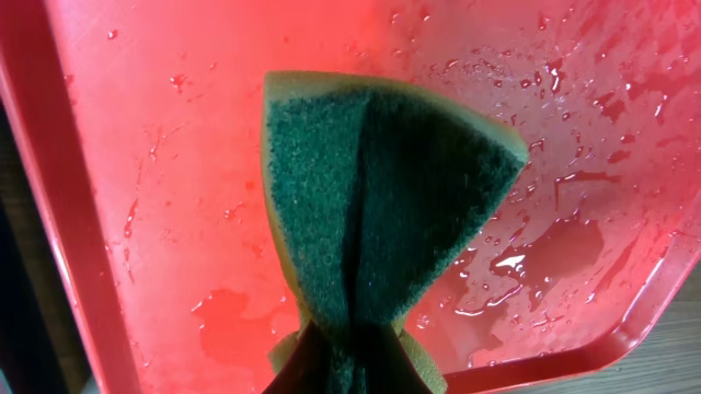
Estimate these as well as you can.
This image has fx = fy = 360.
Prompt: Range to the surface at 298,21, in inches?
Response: around 5.6in

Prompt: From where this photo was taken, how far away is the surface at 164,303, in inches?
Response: around 7.4in

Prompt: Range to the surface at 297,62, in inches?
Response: around 5.9in

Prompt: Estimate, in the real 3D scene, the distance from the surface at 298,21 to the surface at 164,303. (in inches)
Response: around 6.2in

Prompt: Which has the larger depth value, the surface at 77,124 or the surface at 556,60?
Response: the surface at 556,60

